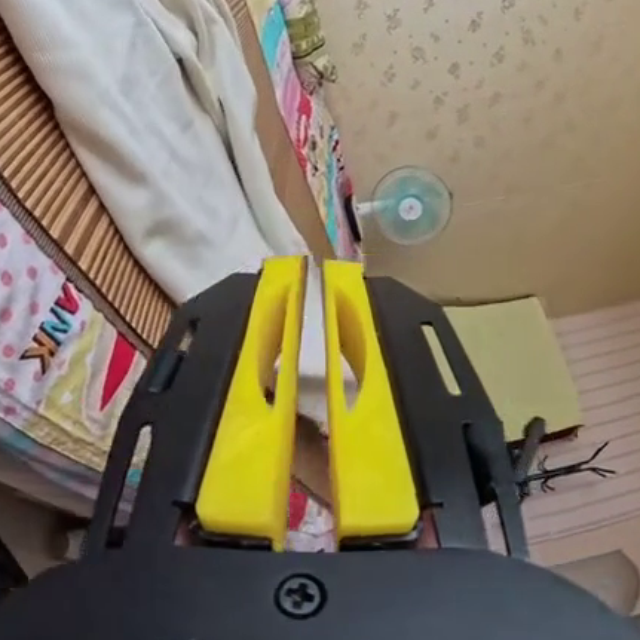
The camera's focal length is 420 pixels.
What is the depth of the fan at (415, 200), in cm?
205.7
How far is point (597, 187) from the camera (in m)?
2.225
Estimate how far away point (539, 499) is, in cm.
230.5
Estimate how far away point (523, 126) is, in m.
1.998
